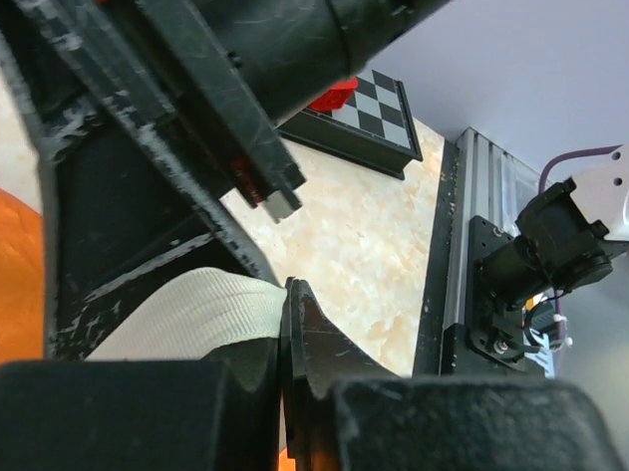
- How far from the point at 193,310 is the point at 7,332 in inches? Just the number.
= 7.5
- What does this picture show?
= A close-up from a gripper's camera shows dark gripper jaws by a pale cloth-like item and a scuffed black object, with a checkered board and some mounted equipment on a light mottled surface behind.
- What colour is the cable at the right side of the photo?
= The cable is purple.
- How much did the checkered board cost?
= Can't tell from the photo.
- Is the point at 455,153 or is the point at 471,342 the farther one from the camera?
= point at 455,153
